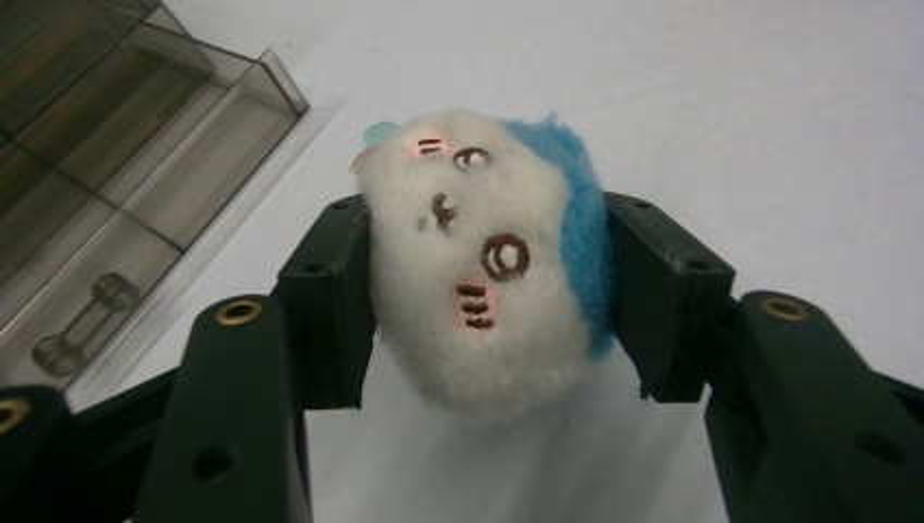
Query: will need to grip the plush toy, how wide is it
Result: The width across the plush toy works out to 4.8 centimeters.
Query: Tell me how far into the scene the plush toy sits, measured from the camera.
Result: The plush toy appears at a camera distance of 8.9 centimeters.
